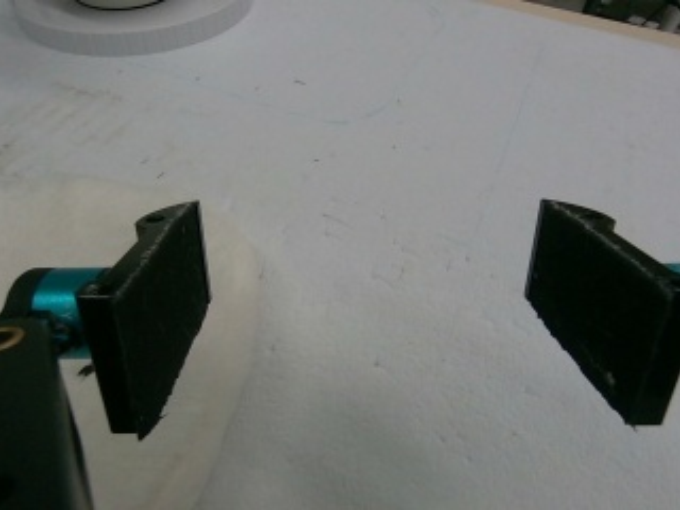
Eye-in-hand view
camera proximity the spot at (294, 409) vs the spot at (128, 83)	the spot at (294, 409)
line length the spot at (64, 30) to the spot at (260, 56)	12.3 cm
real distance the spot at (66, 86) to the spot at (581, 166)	28.7 cm
